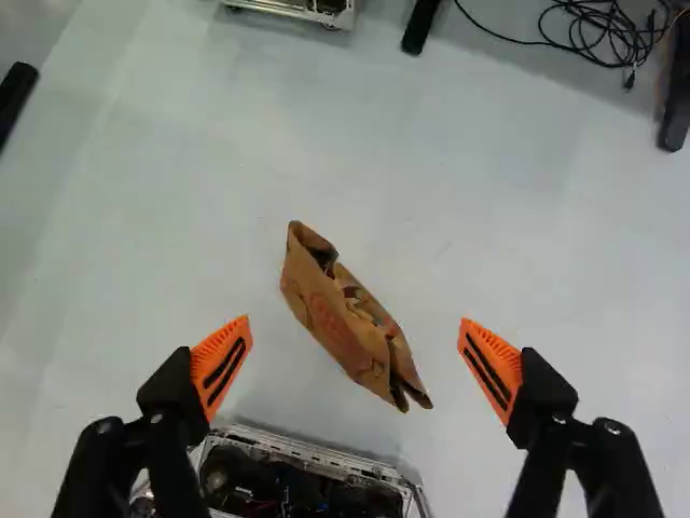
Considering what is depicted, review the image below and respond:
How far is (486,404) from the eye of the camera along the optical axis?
2.336 ft

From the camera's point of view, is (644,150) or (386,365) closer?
(386,365)

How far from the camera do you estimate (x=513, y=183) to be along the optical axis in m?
0.75

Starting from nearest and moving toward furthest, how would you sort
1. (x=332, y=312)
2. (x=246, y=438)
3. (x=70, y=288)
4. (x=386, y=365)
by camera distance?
(x=386, y=365) < (x=332, y=312) < (x=246, y=438) < (x=70, y=288)

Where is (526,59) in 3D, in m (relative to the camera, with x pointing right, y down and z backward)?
(0.524, -0.639, -0.773)

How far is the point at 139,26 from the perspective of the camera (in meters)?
0.77

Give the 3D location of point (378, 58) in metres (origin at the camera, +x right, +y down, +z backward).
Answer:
(0.071, -0.628, -0.766)

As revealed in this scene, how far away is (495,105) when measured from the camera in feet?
2.50

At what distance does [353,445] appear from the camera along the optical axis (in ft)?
2.29

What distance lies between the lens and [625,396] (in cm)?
71.9

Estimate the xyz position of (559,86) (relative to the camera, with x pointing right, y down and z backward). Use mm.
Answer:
(620, -553, -769)

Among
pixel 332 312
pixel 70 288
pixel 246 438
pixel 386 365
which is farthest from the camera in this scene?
pixel 70 288

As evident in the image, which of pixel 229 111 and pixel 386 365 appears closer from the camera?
pixel 386 365

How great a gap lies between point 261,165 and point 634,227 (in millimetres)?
1107

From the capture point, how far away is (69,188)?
0.73 metres

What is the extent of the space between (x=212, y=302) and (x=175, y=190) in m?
0.34

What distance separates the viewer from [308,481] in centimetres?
59.8

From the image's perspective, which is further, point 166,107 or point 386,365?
point 166,107

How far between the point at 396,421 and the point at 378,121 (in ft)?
2.80

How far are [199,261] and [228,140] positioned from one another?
358mm

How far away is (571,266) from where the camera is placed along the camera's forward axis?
2.421 ft

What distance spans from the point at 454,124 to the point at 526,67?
0.984 feet

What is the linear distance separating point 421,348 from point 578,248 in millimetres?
539
